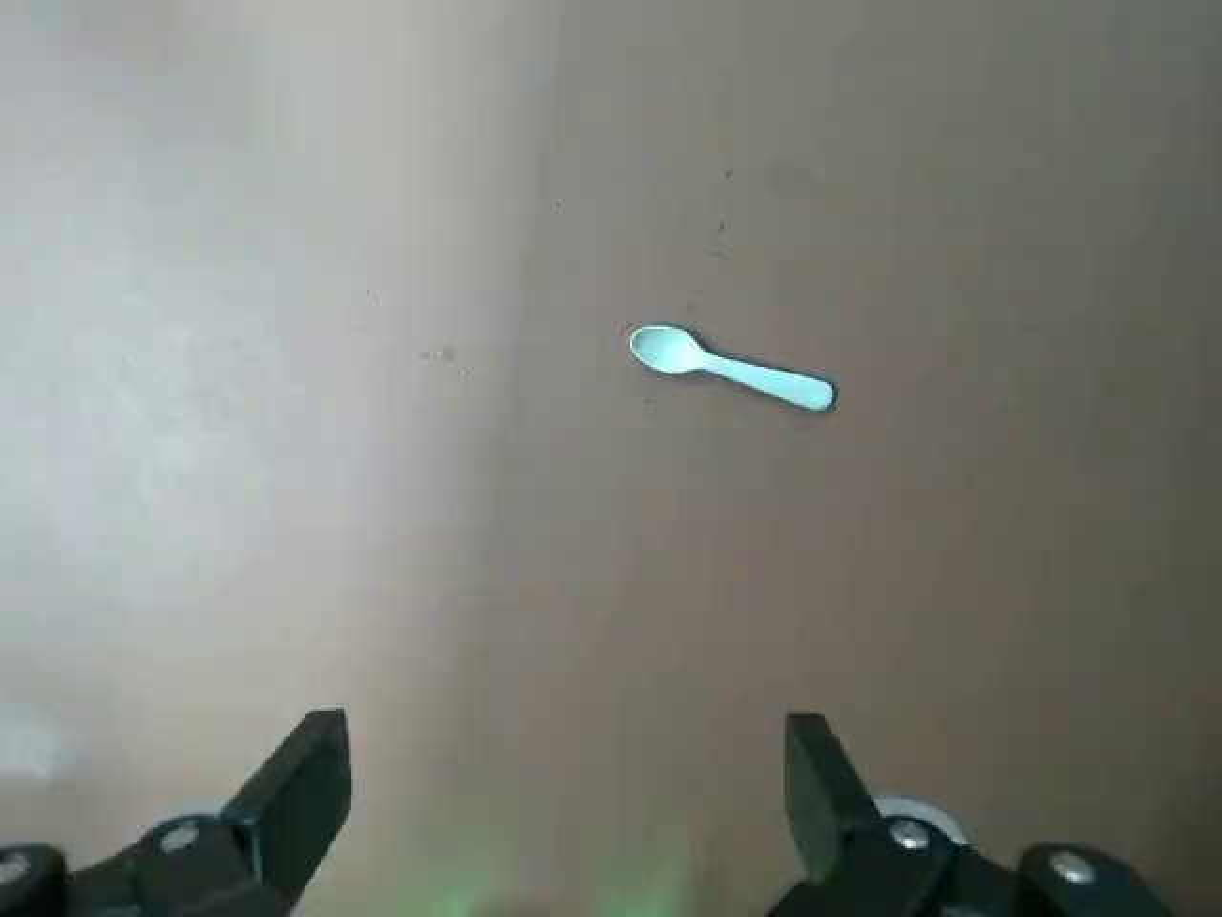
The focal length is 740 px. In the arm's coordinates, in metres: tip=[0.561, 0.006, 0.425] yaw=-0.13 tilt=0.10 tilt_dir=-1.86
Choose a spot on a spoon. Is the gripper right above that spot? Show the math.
Spoon: at (663, 348)
Where the gripper would land: (612, 417)
Gap right in the image ≈ 0.039 m
Gap up in the image ≈ 0.051 m
Image right, in the arm's axes = (cos(yaw), sin(yaw)) = (cos(-0.13), sin(-0.13)) = (0.992, -0.130)
Image up, in the arm's axes = (-sin(yaw), cos(yaw)) = (0.130, 0.992)
Move = gap right × image right + gap up × image up = 0.039 × (0.992, -0.130) + 0.051 × (0.130, 0.992) = (0.045, 0.046) m
Goal = tip + move = (0.561, 0.006) + (0.045, 0.046) = (0.606, 0.052) m
Length of the move = √(0.045² + 0.046²) = 0.064 m
Lined up (within 0.02 m)? 0.064 ≥ 0.02, so no
